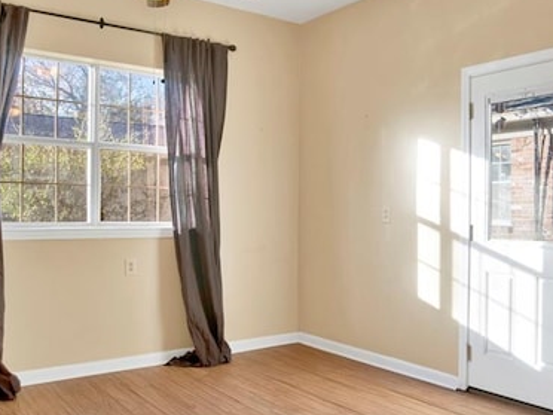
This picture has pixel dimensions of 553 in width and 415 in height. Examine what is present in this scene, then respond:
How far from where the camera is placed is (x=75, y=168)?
4272 millimetres

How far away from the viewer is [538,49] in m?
3.36

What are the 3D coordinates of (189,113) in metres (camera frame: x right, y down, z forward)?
(-0.68, -0.74, 4.58)

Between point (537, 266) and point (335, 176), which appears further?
point (335, 176)

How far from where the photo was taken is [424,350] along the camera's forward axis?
406 cm

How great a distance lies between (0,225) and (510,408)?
3438mm

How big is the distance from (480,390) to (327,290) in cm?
169

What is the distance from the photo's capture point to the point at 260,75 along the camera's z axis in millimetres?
5103

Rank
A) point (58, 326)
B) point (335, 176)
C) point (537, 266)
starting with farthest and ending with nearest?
1. point (335, 176)
2. point (58, 326)
3. point (537, 266)

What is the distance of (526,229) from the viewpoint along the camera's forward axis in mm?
3404

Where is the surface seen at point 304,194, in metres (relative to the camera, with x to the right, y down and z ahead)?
(0.26, -0.12, 5.30)

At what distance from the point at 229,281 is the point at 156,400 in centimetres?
144

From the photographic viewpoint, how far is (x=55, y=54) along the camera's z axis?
13.6 ft

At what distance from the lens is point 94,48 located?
4.29 m

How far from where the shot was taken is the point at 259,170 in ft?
16.7

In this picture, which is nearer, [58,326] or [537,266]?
[537,266]

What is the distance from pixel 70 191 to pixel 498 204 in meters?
3.00

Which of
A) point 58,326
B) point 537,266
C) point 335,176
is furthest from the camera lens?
point 335,176

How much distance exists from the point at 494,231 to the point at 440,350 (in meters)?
0.95

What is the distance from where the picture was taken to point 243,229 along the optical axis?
5.00 meters

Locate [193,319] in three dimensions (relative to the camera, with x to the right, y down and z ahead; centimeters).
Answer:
(-64, 88, 448)

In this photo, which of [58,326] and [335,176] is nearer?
[58,326]

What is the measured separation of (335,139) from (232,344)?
78.0 inches
